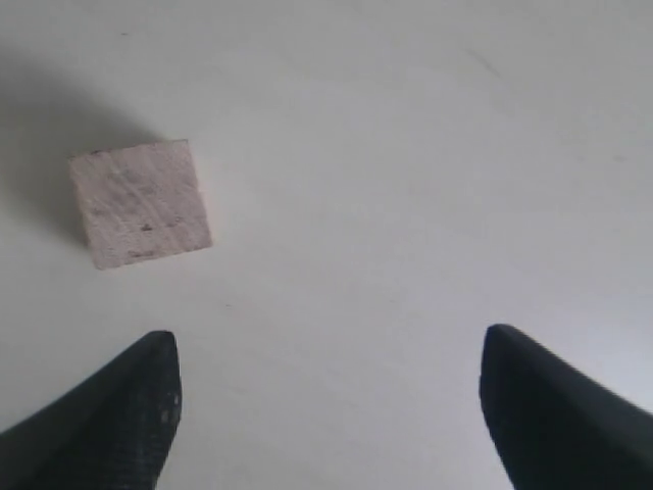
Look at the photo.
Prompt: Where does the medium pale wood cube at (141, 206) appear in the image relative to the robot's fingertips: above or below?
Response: Above.

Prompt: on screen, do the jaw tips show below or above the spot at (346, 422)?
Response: Above.

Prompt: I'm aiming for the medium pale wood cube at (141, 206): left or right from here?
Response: Left.

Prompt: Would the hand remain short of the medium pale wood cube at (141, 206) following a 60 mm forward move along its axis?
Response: Yes.

